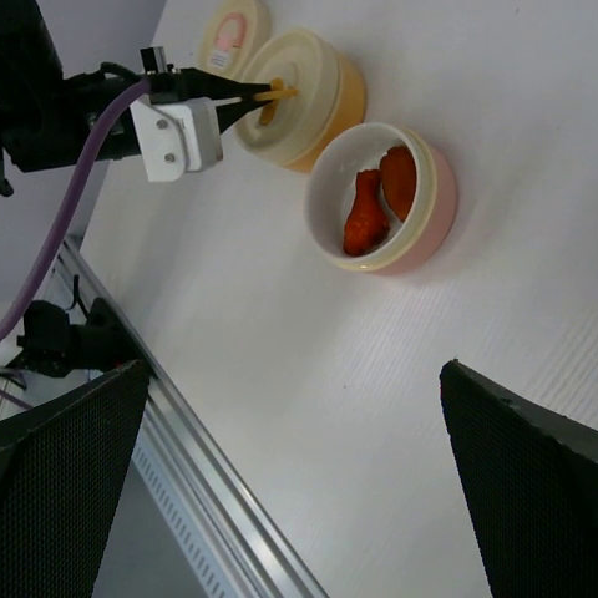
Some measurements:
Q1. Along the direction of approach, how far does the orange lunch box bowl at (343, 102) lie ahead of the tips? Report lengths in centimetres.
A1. 32.3 cm

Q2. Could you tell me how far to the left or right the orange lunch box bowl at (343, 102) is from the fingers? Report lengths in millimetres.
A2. 40 mm to the right

